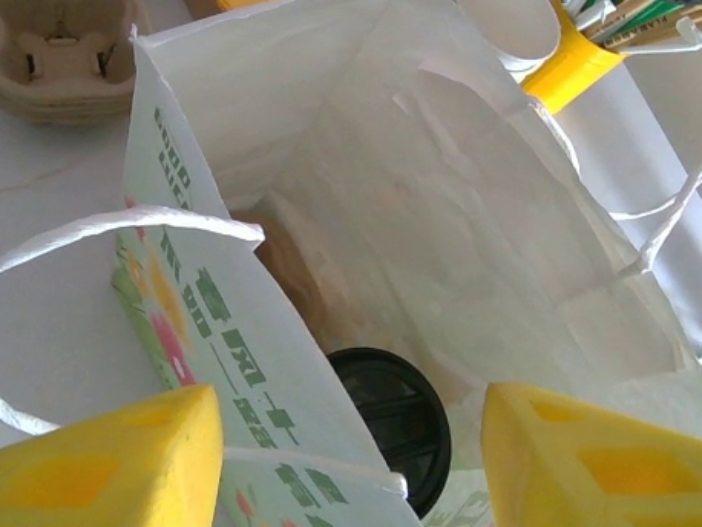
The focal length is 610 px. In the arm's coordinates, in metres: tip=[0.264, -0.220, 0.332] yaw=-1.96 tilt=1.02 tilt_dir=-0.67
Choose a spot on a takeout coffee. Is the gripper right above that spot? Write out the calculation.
Takeout coffee: pixel (390, 412)
Going straight down, the gripper lands at: (132, 496)
Gap right in the picture ≈ 0.104 m
Gap up in the picture ≈ 0.034 m
Picture right, in the arm's axes = (cos(yaw), sin(yaw)) = (cos(-1.96), sin(-1.96)) = (-0.379, -0.925)
Picture up, in the arm's axes = (-sin(yaw), cos(yaw)) = (0.925, -0.379)
Move = gap right × picture right + gap up × picture up = 0.104 × (-0.379, -0.925) + 0.034 × (0.925, -0.379) = (-0.008, -0.109) m
New position = tip + move = (0.264, -0.220) + (-0.008, -0.109) = (0.256, -0.329) m
Length of the move = √((-0.008)² + (-0.109)²) = 0.109 m
Lined up (within 0.02 m)? 0.109 ≥ 0.02, so no
